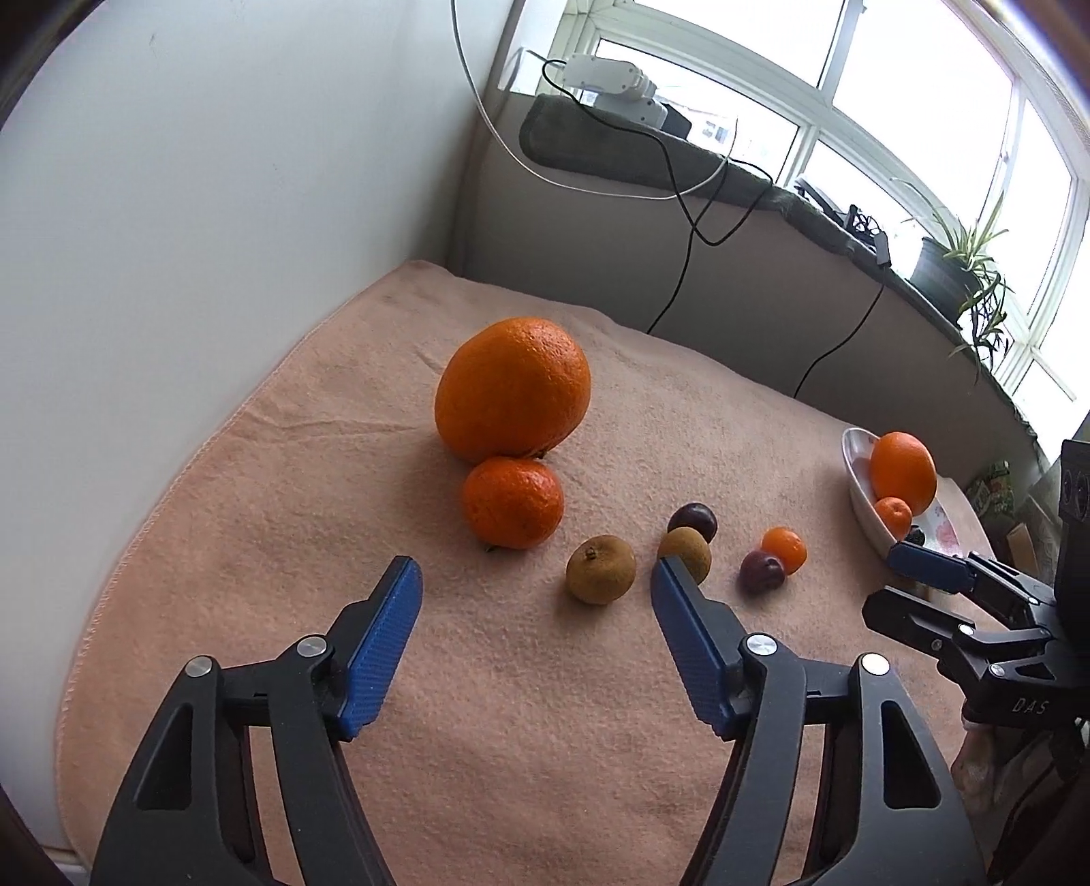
The estimated width of the kiwi at [603, 564] is 2.7cm.
The estimated distance from the kiwi at [603, 564] to the peach cloth at [535, 745] is 7.1cm.
